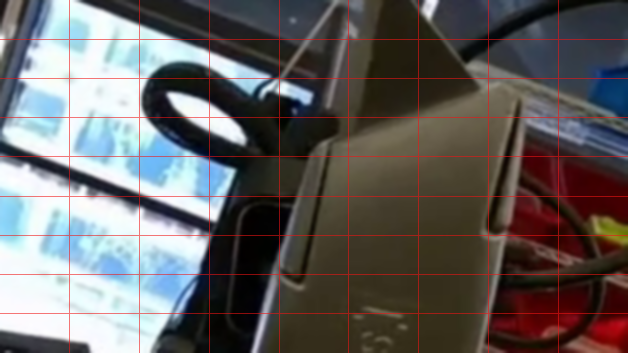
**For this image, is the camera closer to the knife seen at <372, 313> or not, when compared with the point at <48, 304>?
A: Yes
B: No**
A

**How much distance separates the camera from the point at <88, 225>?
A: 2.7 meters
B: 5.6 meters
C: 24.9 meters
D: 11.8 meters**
A

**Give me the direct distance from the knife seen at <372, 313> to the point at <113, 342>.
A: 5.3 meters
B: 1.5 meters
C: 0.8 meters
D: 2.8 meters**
D

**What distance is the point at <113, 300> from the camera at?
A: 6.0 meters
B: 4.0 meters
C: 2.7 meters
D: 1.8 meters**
C

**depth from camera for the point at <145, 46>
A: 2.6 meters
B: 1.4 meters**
A

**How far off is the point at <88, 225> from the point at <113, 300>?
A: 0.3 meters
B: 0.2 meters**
A

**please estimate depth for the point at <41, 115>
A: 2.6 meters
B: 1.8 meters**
A

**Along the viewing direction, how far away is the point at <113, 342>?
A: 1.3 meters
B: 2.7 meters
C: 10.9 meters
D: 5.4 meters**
B

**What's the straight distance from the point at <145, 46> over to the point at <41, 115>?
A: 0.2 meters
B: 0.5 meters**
B

